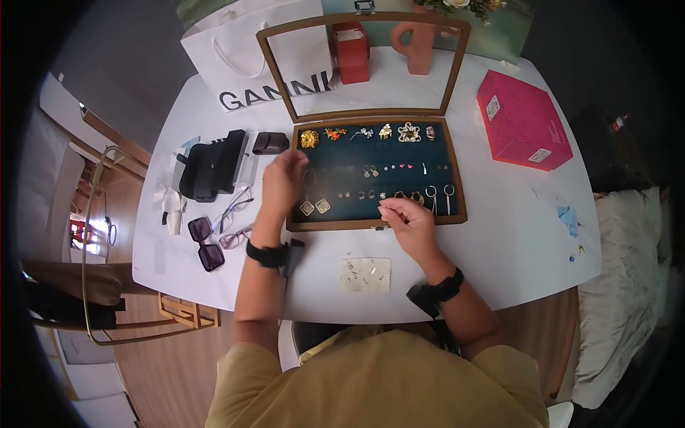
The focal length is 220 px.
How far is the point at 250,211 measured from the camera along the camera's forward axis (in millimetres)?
458

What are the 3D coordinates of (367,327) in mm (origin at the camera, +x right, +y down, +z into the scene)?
(34, 251, 450)

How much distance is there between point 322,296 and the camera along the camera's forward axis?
398 mm

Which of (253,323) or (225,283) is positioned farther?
(225,283)

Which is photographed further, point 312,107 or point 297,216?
point 312,107

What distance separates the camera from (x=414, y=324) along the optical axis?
0.451m

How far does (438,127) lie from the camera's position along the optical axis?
0.445 m

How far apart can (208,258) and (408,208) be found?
1.509 ft

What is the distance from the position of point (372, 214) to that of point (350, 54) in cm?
42.7

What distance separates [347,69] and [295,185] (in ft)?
1.216

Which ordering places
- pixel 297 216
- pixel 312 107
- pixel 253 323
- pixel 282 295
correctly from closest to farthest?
pixel 253 323 < pixel 282 295 < pixel 297 216 < pixel 312 107

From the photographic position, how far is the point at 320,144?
0.461 m

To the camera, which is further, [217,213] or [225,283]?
[217,213]

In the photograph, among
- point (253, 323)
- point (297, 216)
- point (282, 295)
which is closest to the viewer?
point (253, 323)

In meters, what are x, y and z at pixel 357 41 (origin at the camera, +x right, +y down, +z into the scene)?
(0.013, -0.458, 0.437)

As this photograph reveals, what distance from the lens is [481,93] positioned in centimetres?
44.6

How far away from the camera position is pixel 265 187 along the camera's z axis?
34.1 centimetres

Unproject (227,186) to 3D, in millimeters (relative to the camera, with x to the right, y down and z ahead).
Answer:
(-297, -72, 457)

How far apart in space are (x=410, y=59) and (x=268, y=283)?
0.645 metres

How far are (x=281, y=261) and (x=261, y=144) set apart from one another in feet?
0.883

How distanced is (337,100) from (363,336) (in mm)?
559

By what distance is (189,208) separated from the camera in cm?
48.1

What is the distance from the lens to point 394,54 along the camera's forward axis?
544 mm
